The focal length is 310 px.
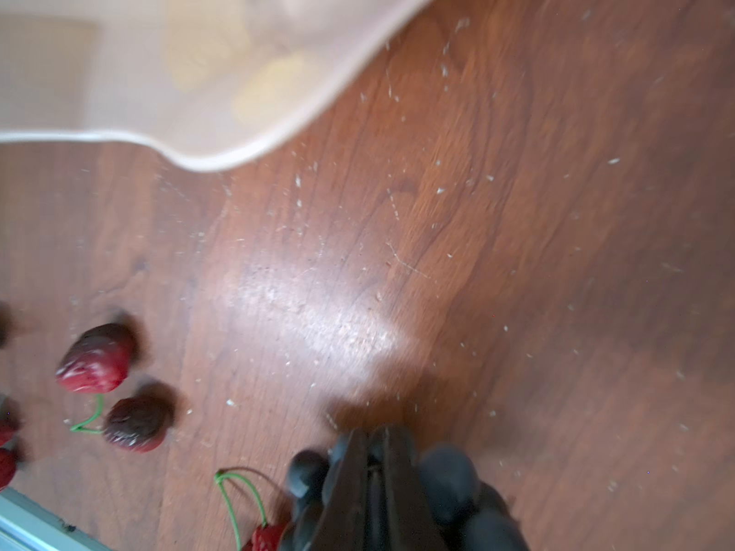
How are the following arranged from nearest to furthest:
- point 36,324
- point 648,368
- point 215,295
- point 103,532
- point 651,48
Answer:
point 651,48, point 648,368, point 215,295, point 36,324, point 103,532

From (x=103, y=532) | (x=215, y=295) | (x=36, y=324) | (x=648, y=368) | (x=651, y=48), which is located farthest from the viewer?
(x=103, y=532)

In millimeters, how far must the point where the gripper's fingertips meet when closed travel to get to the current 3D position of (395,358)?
43

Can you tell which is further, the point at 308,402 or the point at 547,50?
the point at 308,402

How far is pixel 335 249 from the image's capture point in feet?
0.424

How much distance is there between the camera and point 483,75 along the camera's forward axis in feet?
0.331

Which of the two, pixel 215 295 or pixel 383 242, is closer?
pixel 383 242

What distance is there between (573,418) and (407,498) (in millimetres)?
93

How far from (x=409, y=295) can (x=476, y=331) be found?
30 millimetres

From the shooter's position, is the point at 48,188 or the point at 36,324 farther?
the point at 36,324

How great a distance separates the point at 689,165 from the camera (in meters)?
0.094

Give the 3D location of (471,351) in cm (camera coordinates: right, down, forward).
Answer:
(4.2, 2.9, 12.6)

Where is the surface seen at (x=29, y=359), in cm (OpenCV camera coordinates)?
(-20.6, 4.8, 19.5)

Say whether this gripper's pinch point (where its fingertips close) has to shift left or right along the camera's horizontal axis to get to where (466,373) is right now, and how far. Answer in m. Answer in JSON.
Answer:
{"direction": "right", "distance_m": 0.040}

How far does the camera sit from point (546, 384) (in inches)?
4.80

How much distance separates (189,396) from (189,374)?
0.042 ft

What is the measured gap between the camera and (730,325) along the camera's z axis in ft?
0.334

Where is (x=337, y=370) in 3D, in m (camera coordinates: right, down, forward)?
(-0.014, 0.041, 0.143)

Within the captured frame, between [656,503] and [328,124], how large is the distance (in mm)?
192

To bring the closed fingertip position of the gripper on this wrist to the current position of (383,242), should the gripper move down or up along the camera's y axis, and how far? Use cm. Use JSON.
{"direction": "up", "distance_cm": 6.1}

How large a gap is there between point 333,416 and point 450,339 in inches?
2.67

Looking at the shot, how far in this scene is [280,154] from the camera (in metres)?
0.125

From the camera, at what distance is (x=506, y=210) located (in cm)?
10.9

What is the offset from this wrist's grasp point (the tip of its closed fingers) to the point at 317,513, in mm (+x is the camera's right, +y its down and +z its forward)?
(-18, 27, 11)

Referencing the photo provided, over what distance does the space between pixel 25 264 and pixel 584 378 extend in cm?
28.1

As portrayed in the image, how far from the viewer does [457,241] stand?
0.116 meters

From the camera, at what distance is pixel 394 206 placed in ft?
0.390
